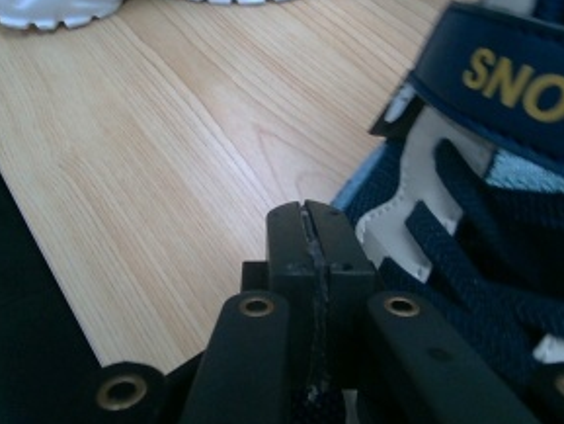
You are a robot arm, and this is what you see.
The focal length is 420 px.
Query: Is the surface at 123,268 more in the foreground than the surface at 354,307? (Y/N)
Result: N
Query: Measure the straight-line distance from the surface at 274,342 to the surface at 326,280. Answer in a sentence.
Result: distance from the surface at 274,342 to the surface at 326,280 is roughly 20mm
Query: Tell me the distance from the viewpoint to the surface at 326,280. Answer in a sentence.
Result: The distance from the camera to the surface at 326,280 is 79mm.
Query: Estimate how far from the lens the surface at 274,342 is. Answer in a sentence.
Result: Along the camera's viewing axis, the surface at 274,342 is 63mm out.
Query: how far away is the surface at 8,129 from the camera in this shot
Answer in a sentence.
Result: The surface at 8,129 is at a depth of 192mm.
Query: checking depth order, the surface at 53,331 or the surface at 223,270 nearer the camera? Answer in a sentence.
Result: In the depth comparison of the surface at 53,331 and the surface at 223,270, the closer one is the surface at 223,270.
